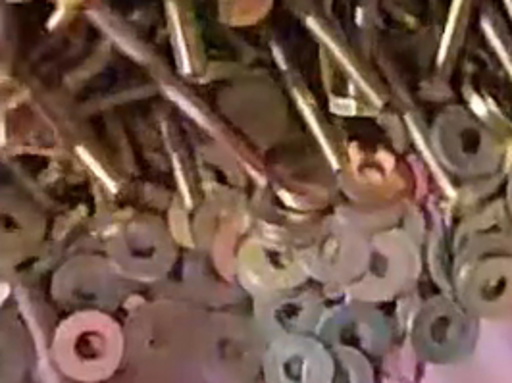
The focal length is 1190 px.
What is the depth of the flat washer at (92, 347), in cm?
41.8
